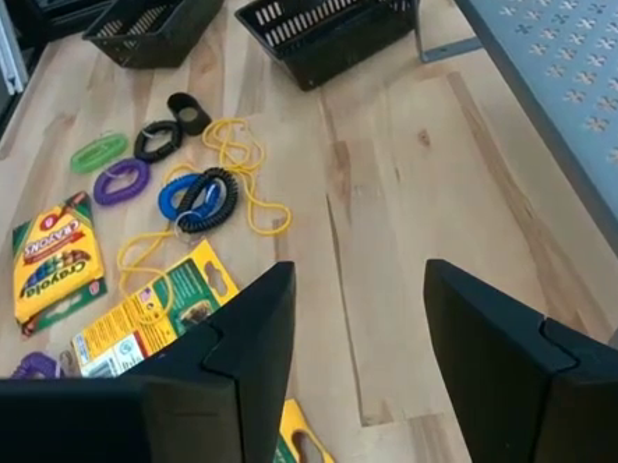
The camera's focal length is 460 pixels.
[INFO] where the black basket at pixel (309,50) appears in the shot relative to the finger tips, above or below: Above.
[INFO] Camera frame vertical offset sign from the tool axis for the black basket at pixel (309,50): Up.
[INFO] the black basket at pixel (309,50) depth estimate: 39 centimeters.
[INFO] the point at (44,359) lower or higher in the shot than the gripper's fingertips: Lower.
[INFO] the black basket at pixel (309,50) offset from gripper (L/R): Left 3 centimeters.
